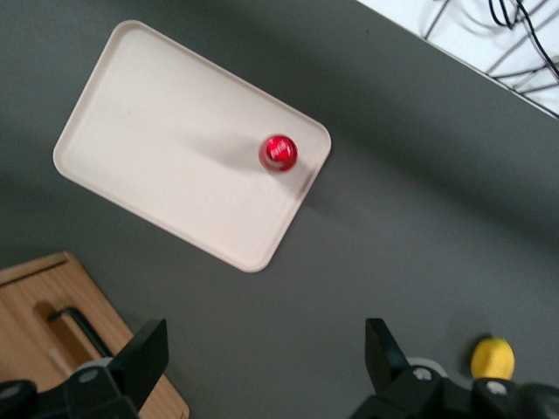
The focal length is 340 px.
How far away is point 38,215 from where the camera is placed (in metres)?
0.538

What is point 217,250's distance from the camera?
556mm

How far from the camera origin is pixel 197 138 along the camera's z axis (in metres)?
0.539

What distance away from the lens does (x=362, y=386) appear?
1.935ft

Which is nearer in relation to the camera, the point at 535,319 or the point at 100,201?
the point at 100,201

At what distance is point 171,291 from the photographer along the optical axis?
0.559 m

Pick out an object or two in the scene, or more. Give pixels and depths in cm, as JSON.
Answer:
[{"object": "tray", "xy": [157, 147], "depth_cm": 53.8}]

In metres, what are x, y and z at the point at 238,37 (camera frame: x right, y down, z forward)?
(-0.072, -0.273, 0.530)

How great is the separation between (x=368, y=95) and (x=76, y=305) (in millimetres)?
549

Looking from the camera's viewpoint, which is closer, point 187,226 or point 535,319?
point 187,226

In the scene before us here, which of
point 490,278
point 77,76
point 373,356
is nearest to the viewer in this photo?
point 373,356

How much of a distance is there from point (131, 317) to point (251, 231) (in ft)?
0.811

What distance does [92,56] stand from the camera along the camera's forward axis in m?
0.521

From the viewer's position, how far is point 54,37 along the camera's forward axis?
1.691 ft

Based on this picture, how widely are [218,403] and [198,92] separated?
1.730 ft

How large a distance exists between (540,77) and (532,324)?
0.430m

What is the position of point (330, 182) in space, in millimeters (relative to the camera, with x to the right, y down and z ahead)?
(78, -46, 557)

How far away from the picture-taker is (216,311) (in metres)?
0.566
